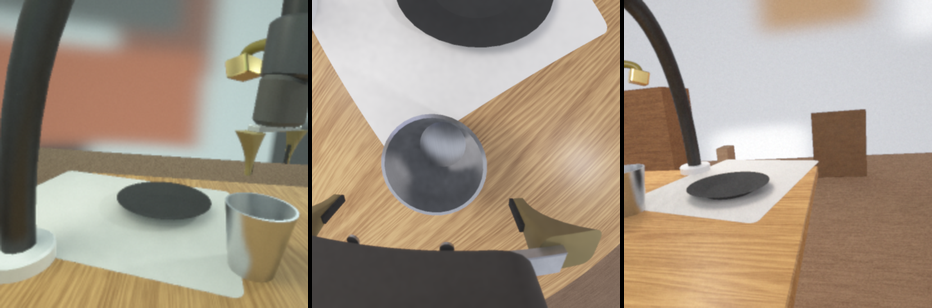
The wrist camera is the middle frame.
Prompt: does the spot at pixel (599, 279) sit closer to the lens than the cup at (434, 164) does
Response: no

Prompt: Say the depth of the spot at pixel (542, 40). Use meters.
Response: around 0.215 meters

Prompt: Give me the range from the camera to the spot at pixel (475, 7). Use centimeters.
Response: around 20.1 centimeters

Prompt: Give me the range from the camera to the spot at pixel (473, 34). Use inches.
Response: around 7.9 inches

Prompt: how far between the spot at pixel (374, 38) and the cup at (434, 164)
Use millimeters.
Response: around 174 millimeters

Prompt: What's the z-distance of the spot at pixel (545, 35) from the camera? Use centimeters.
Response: around 21.3 centimeters

